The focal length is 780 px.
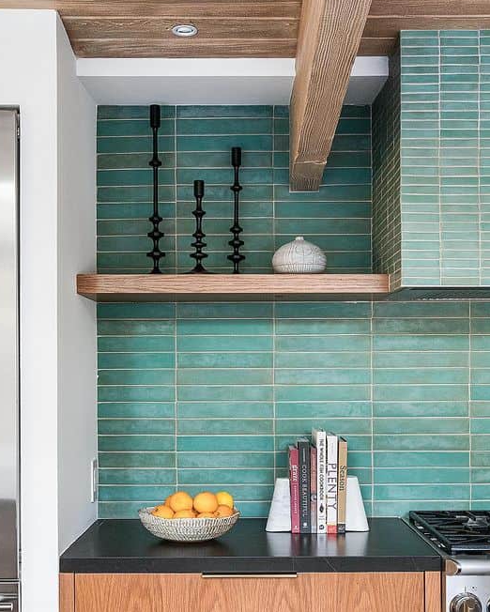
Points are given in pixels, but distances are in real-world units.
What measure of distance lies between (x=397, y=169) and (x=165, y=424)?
3.95ft

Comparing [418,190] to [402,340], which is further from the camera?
[402,340]

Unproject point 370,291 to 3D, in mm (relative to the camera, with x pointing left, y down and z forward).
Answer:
(-407, -47, 2529)

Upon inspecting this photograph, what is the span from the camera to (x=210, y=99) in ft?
9.21

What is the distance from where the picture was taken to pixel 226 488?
9.15 ft

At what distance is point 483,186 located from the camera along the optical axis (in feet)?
7.82

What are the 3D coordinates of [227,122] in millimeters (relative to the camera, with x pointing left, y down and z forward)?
(64, -676, 2892)

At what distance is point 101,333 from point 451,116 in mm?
1406

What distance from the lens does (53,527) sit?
217 cm

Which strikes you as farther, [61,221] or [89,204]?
[89,204]

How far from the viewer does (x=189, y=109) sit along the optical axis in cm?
289

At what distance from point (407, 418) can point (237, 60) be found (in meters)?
1.37

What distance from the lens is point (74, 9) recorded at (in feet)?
7.37

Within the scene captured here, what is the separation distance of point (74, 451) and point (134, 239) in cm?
84

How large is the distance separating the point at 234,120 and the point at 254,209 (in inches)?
13.3

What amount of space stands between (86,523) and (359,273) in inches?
51.2

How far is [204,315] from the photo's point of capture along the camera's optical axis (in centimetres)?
284

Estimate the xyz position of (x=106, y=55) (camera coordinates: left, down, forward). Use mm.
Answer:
(451, -814, 2562)

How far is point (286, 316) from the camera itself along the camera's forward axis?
284cm

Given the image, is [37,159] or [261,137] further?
[261,137]

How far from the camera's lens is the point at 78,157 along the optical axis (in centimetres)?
258
